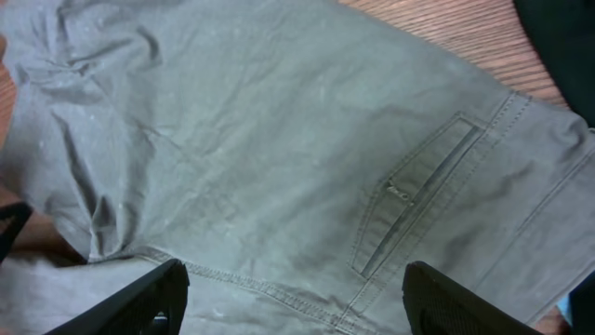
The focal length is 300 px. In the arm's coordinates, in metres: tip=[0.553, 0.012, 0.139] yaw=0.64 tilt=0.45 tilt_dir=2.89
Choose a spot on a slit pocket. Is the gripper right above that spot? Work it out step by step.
Slit pocket: pixel (419, 190)
Going straight down, the gripper lands at: (350, 197)
Error right in the image ≈ 0.050 m
Error up in the image ≈ 0.008 m
Image right, in the arm's axes = (cos(yaw), sin(yaw)) = (cos(0.64), sin(0.64)) = (0.802, 0.597)
Image up, in the arm's axes = (-sin(yaw), cos(yaw)) = (-0.597, 0.802)
Move = error right * image right + error up * image up = 0.050 * (0.802, 0.597) + 0.008 * (-0.597, 0.802) = (0.035, 0.036) m
Goal = tip + move = (0.553, 0.012) + (0.035, 0.036) = (0.588, 0.048) m
Length of the move = sqrt(0.035^2 + 0.036^2) = 0.050 m
Lined up (within 0.02 m)? 0.050 >= 0.02, so no
